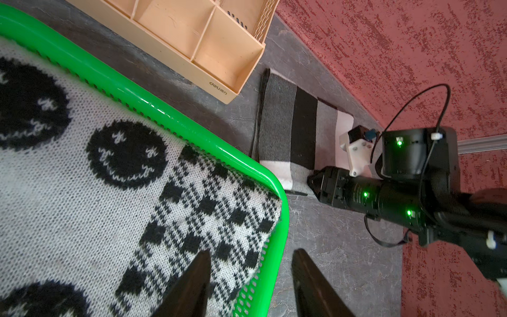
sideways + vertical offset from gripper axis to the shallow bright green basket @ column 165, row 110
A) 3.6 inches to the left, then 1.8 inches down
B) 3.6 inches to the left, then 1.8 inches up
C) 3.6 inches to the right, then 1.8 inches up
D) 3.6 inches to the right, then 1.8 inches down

B)

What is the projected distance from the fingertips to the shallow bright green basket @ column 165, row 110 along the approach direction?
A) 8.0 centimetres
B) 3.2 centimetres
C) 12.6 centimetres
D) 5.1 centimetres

C)

